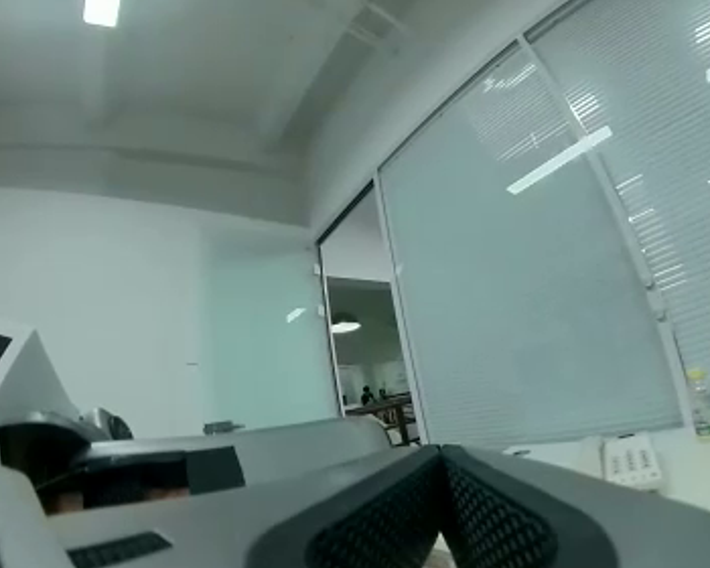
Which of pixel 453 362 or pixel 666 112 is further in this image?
pixel 453 362

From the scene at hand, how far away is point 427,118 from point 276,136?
1.57 metres

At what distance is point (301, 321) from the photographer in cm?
211.9

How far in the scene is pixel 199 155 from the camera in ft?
7.68

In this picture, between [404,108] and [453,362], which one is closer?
[453,362]

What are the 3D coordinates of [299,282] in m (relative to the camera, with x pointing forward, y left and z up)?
(2.227, 0.395, 0.008)

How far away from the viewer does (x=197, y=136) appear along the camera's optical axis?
7.809ft

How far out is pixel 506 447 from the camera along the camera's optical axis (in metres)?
0.89

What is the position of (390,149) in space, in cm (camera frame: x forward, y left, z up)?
(161.2, -16.8, 73.9)

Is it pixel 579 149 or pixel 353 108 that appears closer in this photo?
pixel 579 149

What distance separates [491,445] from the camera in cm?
95.7

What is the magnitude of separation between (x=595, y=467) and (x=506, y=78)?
4.467 feet

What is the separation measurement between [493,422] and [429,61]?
1.78 metres

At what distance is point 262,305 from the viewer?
205.7 cm

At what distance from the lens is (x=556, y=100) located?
2.687 ft

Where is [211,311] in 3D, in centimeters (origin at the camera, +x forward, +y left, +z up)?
(189.8, 88.1, -15.9)

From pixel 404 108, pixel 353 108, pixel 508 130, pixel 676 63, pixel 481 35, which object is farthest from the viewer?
pixel 353 108

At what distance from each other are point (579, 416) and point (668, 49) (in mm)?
1202

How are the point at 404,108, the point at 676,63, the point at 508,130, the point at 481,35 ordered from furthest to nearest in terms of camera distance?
the point at 404,108 → the point at 481,35 → the point at 508,130 → the point at 676,63

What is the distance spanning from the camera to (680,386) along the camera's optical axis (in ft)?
1.48

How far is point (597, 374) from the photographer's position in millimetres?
671

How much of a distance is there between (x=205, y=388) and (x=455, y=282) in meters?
1.49

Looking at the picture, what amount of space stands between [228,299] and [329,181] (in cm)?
105.5
